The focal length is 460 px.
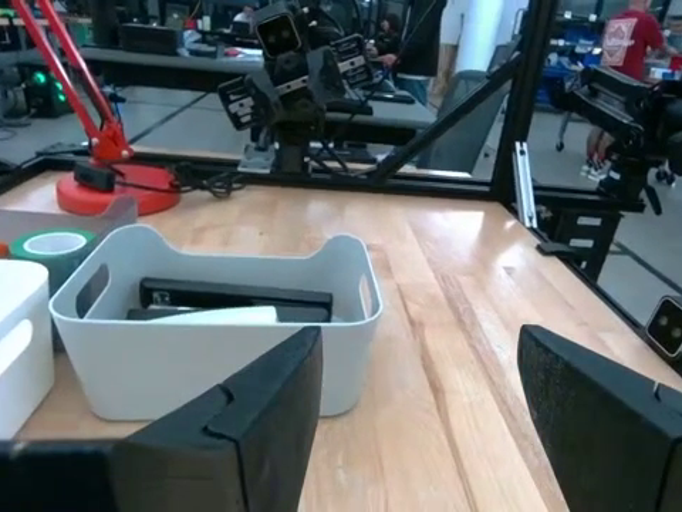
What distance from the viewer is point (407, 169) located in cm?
83.4

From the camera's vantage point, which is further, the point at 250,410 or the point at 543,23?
the point at 543,23

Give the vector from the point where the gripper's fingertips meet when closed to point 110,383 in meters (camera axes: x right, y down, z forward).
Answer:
(-0.156, 0.056, 0.175)

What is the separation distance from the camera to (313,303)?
0.376 metres

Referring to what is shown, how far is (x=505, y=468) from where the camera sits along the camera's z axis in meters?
0.285

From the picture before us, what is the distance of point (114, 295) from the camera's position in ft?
1.170

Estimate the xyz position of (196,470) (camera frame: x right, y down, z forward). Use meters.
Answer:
(-0.015, 0.023, 0.050)

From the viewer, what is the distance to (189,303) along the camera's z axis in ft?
1.241

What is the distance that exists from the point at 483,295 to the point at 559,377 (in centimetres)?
42.0

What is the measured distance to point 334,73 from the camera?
53.6 centimetres

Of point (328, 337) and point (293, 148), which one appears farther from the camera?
point (293, 148)

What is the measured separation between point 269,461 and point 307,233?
0.529m

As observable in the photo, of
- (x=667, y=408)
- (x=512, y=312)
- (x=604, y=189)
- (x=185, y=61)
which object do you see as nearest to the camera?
(x=667, y=408)

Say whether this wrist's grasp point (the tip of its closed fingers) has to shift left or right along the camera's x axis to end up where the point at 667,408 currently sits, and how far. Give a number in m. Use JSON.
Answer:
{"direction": "right", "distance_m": 0.028}

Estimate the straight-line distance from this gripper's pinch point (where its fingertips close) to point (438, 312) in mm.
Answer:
349

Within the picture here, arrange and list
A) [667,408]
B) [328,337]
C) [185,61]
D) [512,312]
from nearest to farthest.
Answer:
[667,408]
[328,337]
[512,312]
[185,61]

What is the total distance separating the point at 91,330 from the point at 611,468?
0.873 ft

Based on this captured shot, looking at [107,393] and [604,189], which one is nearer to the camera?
[107,393]

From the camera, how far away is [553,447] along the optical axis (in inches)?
3.35

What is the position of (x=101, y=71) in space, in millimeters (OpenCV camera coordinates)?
(-511, -395, 1024)

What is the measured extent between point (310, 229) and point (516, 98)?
39.8 cm

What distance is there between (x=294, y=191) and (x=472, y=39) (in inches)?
178.07

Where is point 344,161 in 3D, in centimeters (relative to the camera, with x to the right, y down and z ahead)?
(0.8, -16.6, 81.1)

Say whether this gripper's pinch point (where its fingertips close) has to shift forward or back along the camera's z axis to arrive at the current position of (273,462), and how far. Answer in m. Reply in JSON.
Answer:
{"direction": "back", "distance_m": 0.036}

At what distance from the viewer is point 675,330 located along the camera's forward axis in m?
0.388

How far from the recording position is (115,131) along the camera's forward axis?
0.609 metres

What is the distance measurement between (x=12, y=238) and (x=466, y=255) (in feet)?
1.582
